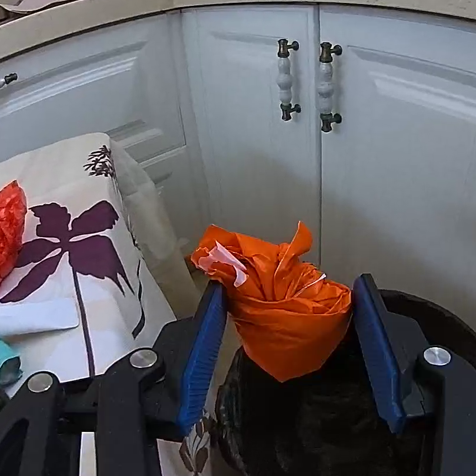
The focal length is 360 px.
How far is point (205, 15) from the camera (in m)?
0.61
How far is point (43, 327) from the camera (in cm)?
15.1
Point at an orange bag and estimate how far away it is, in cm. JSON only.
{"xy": [288, 312], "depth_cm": 10.7}
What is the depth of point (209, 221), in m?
0.99
